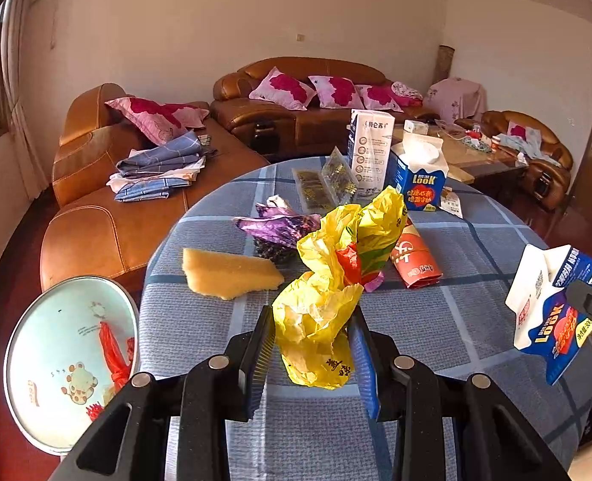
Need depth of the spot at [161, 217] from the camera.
0.76 m
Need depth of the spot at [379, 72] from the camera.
2.54 m
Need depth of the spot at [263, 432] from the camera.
0.13 m
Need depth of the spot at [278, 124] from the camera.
1.75 m
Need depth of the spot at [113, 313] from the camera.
0.28 m
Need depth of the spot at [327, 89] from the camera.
2.11 m
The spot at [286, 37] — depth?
2.14 m
